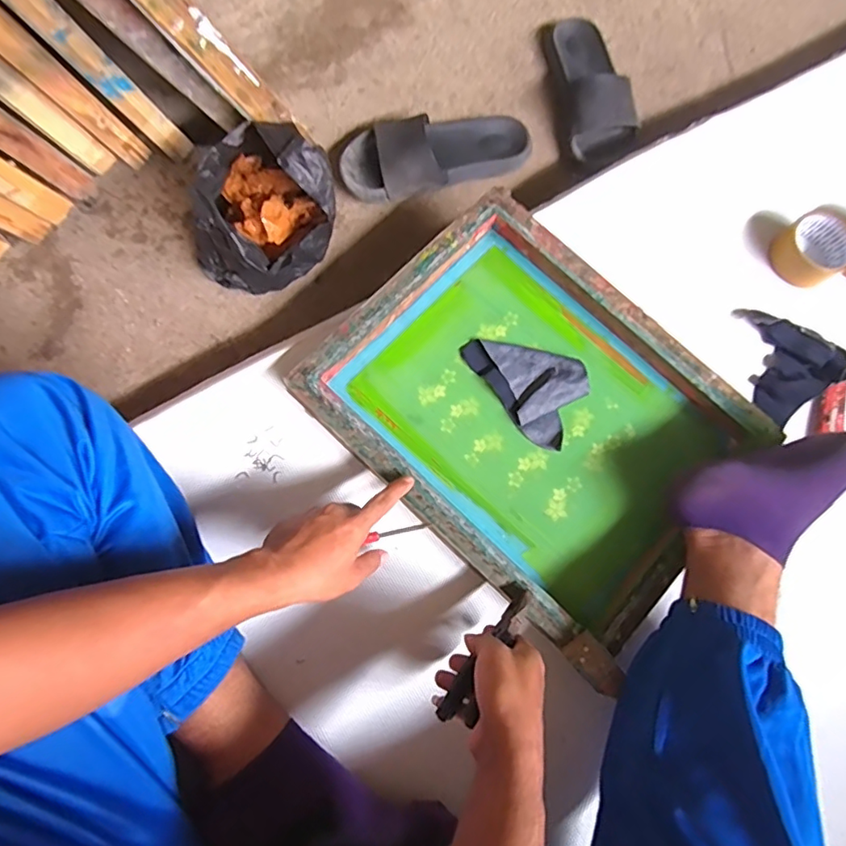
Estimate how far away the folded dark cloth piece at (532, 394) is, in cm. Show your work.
Edges: (462, 346), (573, 402)
Physical size ≈ 14.9 cm
Size in the image = √((573 − 462)² + (402 − 346)²) = 124 px
Focal length ≈ 560 px
Depth = focal length × physical size ÷ size in the image = 560 × 14.9 ÷ 124 = 67.3 cm
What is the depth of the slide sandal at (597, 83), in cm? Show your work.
Edges: (572, 18), (602, 164)
Physical size ≈ 22.7 cm
Size in the image = √((602 − 572)² + (164 − 18)²) = 149 px
Depth = focal length × physical size ÷ size in the image = 560 × 22.7 ÷ 149 = 85.3 cm
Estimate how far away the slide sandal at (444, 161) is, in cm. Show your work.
Edges: (338, 174), (524, 127)
Physical size ≈ 27.8 cm
Size in the image = √((524 − 338)² + (174 − 127)²) = 192 px
Depth = focal length × physical size ÷ size in the image = 560 × 27.8 ÷ 192 = 81.1 cm
